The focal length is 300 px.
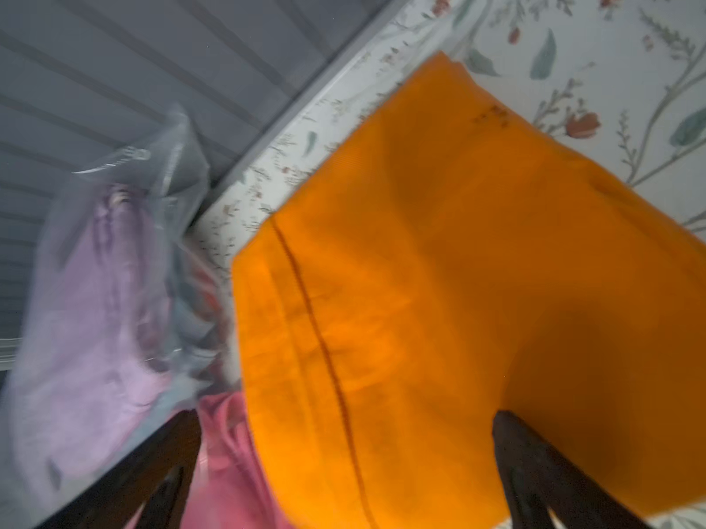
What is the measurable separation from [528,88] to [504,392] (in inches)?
7.01

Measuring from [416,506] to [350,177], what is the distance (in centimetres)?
17.0

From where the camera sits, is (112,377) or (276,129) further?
(276,129)

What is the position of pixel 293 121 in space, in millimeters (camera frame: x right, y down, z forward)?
(-64, -143, 314)

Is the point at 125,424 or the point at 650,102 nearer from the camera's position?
the point at 650,102

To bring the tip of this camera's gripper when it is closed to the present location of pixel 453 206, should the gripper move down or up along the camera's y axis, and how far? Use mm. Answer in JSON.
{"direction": "up", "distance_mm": 77}

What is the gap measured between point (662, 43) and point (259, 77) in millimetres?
300

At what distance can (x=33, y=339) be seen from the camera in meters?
0.349

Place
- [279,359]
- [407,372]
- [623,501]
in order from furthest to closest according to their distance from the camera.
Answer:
[279,359] > [407,372] > [623,501]

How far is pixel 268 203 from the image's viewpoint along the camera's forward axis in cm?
32.0

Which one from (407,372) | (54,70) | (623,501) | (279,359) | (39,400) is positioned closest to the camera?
(623,501)

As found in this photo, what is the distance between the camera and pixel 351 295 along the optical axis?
0.562 feet

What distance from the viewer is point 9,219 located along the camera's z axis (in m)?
0.349

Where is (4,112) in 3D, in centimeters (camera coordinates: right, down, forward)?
(-30.6, -12.4, 25.3)

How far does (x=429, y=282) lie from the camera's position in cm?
14.5

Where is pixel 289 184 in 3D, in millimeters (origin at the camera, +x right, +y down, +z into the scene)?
(-66, -77, 304)

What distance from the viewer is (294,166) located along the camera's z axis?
0.303 metres

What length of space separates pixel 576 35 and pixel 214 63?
11.13 inches

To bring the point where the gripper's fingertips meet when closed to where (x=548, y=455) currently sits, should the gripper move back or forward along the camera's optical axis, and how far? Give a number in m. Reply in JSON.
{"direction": "back", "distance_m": 0.023}

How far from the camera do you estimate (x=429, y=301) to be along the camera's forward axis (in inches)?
5.66

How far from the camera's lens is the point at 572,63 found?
180 mm

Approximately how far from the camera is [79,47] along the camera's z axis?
0.754ft

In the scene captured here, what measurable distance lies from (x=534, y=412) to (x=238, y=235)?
313 millimetres

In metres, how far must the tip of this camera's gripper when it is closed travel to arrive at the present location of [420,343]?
0.060

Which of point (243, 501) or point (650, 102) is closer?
point (650, 102)

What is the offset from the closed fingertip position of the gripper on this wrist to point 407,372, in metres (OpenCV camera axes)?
(0.027, 0.000, 0.049)

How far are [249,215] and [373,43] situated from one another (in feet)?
0.669
